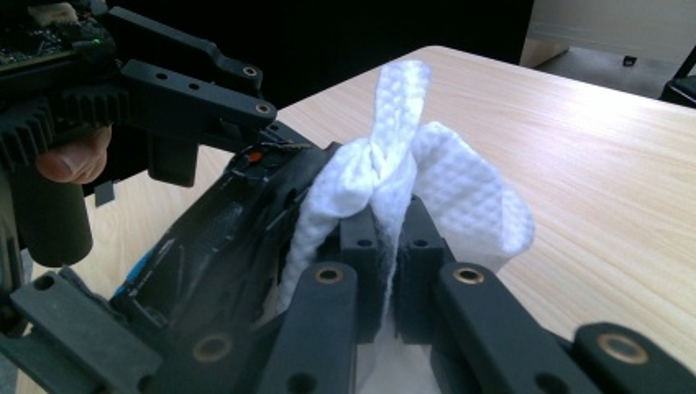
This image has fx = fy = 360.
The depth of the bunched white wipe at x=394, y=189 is 8.9 centimetres.
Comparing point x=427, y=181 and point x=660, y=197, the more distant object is point x=660, y=197.
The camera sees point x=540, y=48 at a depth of 165.4 centimetres.
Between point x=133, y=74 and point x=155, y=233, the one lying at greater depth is point x=155, y=233.
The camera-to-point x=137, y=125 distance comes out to 12.1 centimetres.
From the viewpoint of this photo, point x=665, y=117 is 34.1 centimetres away.
